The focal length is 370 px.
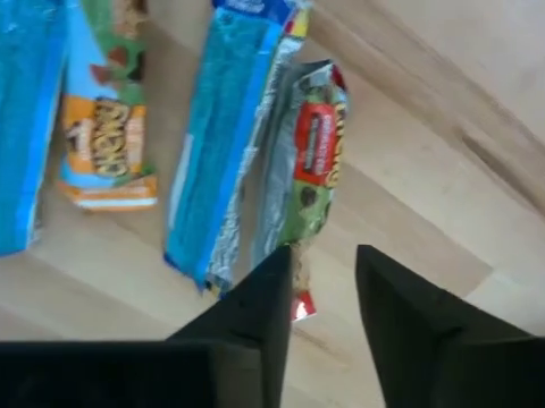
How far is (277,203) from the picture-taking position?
0.153m

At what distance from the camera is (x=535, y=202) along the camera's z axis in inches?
6.54

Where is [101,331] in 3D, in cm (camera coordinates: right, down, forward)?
(-9.7, 7.3, 21.6)

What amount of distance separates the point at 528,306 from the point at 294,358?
133 millimetres

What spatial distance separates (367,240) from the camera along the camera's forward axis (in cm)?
18.1

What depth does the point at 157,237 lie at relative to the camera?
0.616ft

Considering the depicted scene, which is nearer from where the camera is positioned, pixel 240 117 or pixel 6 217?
pixel 240 117

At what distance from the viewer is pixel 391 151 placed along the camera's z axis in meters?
0.161

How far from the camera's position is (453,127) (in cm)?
15.5

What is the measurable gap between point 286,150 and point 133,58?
63 millimetres

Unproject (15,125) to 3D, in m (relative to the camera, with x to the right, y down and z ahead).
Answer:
(-0.097, -0.030, 0.145)

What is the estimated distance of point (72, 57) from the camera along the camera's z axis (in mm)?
131

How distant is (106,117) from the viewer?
0.461 feet

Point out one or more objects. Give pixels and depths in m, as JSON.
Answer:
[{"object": "blue bar", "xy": [225, 136], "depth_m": 0.142}]

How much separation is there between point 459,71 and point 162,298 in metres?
0.181

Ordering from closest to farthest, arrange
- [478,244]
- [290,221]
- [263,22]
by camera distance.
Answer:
[263,22] → [290,221] → [478,244]

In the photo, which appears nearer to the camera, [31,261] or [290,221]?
[290,221]

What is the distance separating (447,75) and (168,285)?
168 mm
